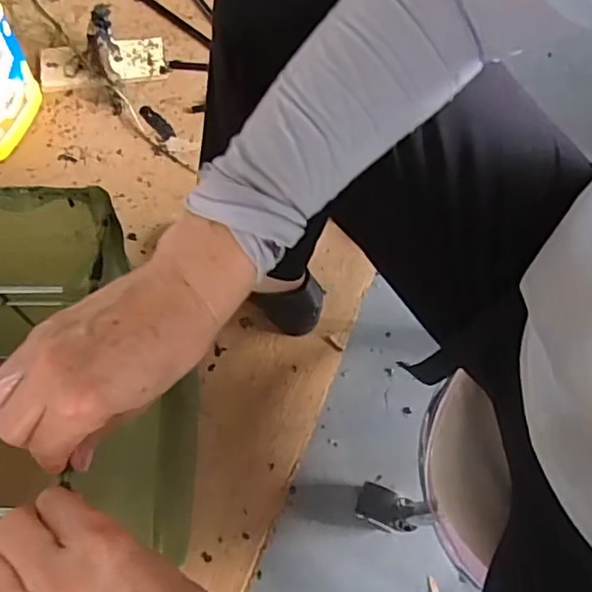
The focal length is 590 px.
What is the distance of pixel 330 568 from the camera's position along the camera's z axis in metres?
0.687

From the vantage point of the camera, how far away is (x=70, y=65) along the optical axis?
0.886 m

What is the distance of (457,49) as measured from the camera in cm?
30.7

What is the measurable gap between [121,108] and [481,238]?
650 millimetres

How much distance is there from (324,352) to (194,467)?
213mm

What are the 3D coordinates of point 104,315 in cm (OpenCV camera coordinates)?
(-9.3, 0.9, 28.1)

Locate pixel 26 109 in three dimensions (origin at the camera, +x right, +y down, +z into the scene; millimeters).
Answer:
(-395, -273, 820)

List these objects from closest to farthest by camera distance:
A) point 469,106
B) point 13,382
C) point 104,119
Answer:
1. point 13,382
2. point 469,106
3. point 104,119

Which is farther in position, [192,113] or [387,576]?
[192,113]

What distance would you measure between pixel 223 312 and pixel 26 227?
21.6 cm

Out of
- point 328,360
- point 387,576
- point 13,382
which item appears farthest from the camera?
point 328,360

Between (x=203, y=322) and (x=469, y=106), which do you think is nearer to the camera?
(x=203, y=322)

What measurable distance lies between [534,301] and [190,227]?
0.643ft

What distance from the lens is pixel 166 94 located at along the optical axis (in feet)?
2.931

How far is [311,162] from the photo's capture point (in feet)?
0.988

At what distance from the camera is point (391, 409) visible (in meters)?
0.755

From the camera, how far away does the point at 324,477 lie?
0.717m

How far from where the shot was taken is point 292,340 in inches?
30.30

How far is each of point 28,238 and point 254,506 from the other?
41.4 cm

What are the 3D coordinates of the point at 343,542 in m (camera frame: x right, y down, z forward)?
(0.050, 0.277, 0.697)

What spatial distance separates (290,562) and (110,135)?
0.628m

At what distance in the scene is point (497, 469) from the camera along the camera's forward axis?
0.540m

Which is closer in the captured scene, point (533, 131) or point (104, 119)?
point (533, 131)
